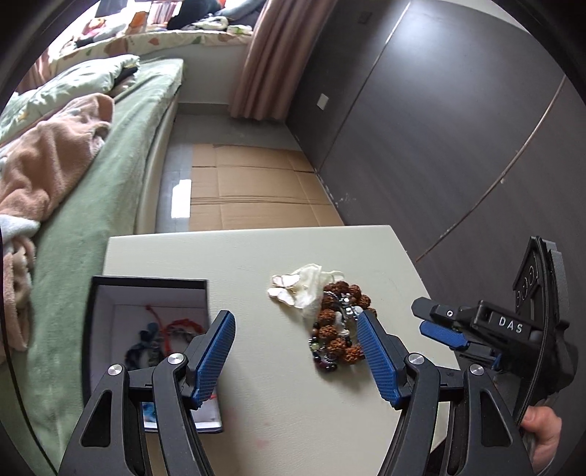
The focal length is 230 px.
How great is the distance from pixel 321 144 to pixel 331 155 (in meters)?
0.130

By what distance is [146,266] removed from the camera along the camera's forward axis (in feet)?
0.671

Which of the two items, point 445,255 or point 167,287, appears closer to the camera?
point 167,287

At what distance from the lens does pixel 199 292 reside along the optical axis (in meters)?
0.168

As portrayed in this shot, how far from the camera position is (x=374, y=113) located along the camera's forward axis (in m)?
0.771

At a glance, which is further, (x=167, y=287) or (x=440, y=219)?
(x=440, y=219)

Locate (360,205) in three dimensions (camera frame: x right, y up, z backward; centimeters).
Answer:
(28.6, 21.4, -92.9)

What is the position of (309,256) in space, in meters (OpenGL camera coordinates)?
(0.018, -0.002, -0.287)

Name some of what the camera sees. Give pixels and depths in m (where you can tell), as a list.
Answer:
- cream table (256, 256): 0.261 m
- open black box (109, 293): 0.145 m
- green-covered bed (91, 182)
- brown bead bracelet (333, 329)
- dark wall panel (439, 128): 0.532 m

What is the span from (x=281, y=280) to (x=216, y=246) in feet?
0.278

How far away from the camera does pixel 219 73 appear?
1061 mm

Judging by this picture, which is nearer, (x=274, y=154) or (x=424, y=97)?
(x=424, y=97)

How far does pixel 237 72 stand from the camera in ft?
3.544

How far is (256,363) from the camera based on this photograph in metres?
0.193

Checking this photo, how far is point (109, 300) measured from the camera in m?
0.152

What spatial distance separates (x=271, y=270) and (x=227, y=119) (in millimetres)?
1513

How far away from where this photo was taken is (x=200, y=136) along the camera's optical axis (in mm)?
1123

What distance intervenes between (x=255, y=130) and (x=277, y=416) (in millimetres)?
1542
